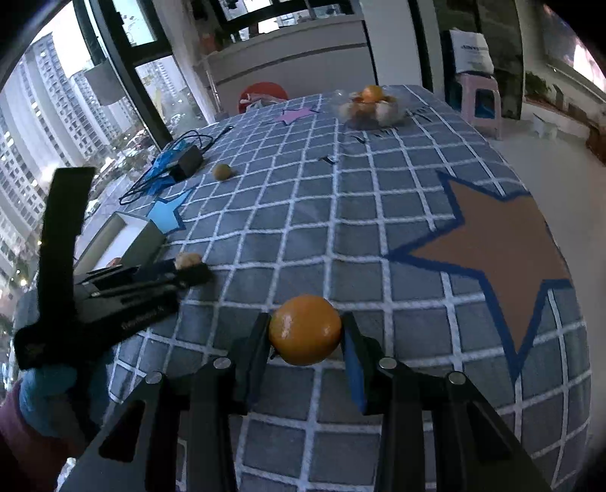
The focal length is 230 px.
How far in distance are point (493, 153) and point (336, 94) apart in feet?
0.851

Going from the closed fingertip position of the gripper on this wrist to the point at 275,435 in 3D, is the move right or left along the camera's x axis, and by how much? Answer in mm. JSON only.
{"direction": "left", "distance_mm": 19}

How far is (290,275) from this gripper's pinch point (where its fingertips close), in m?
0.055

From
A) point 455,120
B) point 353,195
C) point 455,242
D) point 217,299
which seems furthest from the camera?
point 455,120

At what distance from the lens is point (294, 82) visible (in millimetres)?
1187

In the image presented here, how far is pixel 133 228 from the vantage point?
1.057ft

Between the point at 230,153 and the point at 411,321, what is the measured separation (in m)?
0.388

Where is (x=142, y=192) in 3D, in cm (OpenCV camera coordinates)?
(-36.0, -14.5, 40.9)

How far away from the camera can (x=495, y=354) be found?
0.098 m

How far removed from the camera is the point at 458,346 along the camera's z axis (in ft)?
0.365

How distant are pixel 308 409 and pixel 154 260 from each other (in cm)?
24.4

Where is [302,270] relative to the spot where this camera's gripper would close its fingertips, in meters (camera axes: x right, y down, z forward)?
(-0.003, -0.028, 0.048)

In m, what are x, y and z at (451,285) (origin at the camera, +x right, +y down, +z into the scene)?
(0.099, 0.018, 0.136)

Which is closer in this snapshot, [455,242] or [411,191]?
[455,242]

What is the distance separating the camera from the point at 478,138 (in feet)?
0.702

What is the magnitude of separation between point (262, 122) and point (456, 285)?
48.1 centimetres

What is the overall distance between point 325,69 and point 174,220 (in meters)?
1.424

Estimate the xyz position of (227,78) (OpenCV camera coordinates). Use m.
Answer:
(-0.525, -1.208, 1.158)

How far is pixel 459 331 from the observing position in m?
0.116

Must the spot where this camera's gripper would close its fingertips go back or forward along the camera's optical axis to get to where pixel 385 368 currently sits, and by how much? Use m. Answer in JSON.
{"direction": "back", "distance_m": 0.058}

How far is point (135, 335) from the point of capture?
0.183 m

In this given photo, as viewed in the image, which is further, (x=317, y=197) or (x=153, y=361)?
(x=317, y=197)

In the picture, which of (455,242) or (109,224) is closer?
(455,242)

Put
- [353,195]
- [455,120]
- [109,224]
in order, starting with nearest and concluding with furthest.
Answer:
[353,195]
[455,120]
[109,224]

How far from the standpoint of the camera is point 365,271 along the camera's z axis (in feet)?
0.533

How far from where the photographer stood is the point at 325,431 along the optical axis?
106mm

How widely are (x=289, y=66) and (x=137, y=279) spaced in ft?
5.056
